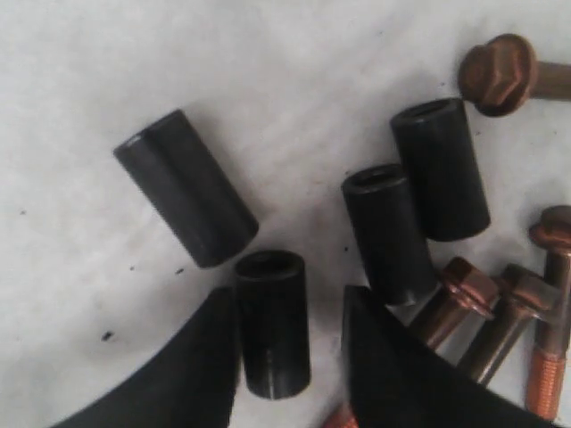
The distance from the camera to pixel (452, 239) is 10.7 cm.
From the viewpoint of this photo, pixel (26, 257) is 9.9 cm away.
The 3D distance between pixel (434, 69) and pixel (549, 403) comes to 10.9 cm.
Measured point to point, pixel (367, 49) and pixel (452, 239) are 5.0 cm apart.
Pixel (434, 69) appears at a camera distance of 11.2 cm.
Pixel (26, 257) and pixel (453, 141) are 10.0 cm apart.
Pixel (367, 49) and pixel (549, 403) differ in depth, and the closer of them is pixel (367, 49).
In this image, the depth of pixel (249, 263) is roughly 10.8 cm.
